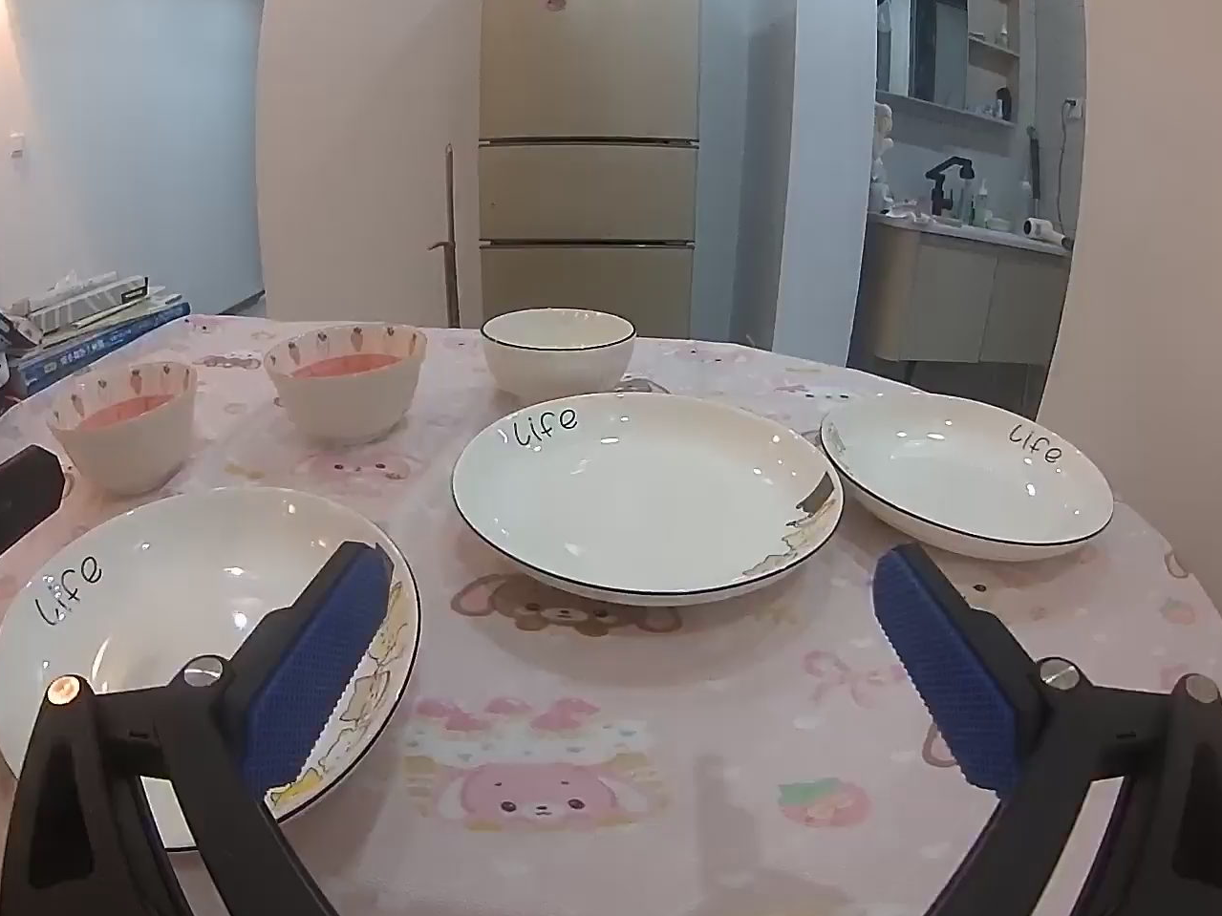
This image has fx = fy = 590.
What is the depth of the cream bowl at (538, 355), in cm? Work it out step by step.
Physical size ≈ 10.6 cm
Opposite edges: (486, 363), (634, 338)
Size in pixels = √((634 - 486)² + (363 - 338)²) = 150 px
Depth = focal length · physical size / size in pixels = 590 · 10.6 / 150 = 41.7 cm
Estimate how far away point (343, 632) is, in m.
0.083
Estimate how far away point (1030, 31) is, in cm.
160.2
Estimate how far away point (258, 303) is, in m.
3.353
